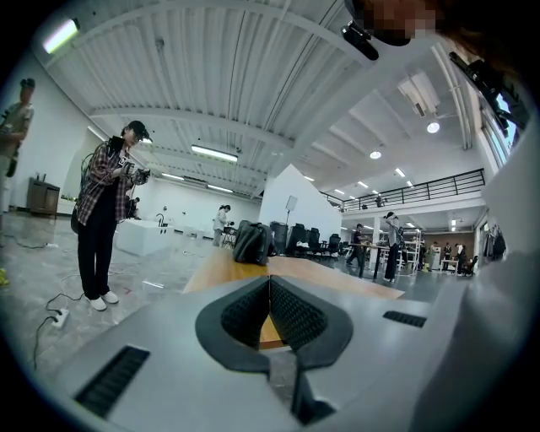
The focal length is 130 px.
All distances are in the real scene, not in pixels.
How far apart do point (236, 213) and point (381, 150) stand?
528.4cm

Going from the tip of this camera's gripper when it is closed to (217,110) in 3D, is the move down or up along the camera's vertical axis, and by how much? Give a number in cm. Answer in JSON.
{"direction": "up", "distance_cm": 202.4}

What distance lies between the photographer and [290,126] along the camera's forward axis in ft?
7.084

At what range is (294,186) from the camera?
166.55 inches

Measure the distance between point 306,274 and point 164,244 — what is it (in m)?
3.845

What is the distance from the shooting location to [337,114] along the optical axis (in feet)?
4.673

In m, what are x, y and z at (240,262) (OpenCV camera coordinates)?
(-0.180, 0.299, 0.751)

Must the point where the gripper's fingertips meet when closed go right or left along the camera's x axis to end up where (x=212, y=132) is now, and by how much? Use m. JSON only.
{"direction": "left", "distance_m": 1.370}

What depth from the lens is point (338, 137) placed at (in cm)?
251.2

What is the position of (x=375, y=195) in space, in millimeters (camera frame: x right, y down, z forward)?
(4540, -830, 4534)

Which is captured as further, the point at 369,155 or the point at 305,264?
the point at 369,155

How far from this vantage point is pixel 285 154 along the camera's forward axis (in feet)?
9.580

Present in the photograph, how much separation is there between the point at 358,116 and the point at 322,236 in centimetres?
390.7

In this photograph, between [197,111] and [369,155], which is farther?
[369,155]

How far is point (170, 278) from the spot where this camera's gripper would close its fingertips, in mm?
2449

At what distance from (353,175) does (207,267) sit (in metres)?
4.826

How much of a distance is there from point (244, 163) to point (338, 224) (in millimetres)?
4322

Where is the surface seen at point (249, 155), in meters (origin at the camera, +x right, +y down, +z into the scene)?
(-0.591, -1.690, 3.436)

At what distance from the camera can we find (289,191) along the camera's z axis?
13.667ft

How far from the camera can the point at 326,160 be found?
3484 millimetres

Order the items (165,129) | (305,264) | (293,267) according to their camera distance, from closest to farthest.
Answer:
(293,267) < (305,264) < (165,129)

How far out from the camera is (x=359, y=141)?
2.393 m

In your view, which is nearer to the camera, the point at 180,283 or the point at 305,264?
the point at 305,264

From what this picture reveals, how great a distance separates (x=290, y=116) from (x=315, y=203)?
3.202m

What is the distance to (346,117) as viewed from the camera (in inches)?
75.65

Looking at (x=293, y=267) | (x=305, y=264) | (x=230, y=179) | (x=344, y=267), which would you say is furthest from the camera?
(x=230, y=179)

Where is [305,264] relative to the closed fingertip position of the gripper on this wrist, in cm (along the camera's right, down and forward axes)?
(28.9, 37.1, 91.4)
